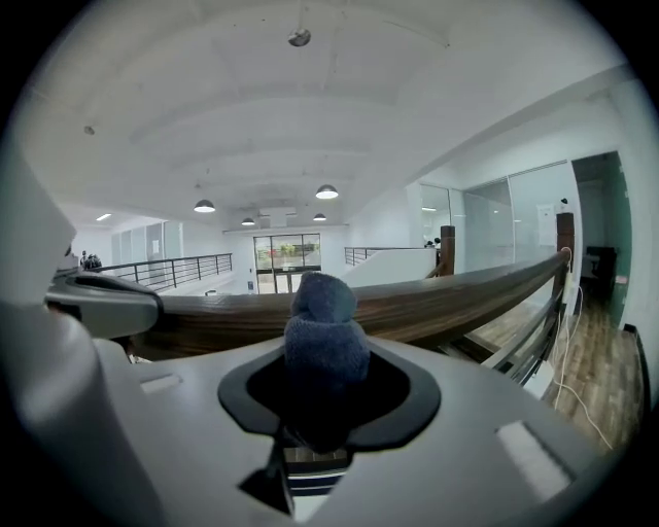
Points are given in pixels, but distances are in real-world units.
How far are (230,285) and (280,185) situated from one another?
18.776ft

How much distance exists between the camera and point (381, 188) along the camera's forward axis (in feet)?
10.613

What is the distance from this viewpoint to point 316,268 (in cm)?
810.7

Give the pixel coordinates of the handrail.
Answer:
(444, 303)

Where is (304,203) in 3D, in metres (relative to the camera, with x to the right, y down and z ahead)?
(-1.323, -2.468, 6.646)

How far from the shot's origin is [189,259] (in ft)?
13.720

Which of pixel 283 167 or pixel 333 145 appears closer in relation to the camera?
pixel 333 145

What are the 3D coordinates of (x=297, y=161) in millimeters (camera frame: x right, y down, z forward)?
(-1008, -2666, 3787)

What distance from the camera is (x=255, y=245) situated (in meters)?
7.519

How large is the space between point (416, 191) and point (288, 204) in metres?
5.309

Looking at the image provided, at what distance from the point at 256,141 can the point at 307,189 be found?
272.3cm

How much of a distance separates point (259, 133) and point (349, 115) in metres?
1.907

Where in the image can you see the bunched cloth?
(324, 330)

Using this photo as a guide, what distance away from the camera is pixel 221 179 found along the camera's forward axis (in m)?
3.937

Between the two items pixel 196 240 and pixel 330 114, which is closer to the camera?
pixel 330 114

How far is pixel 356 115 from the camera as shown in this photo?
7.763ft

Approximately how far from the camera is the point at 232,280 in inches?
268.97

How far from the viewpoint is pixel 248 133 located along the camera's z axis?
2547 millimetres

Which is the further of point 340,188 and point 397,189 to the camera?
point 340,188
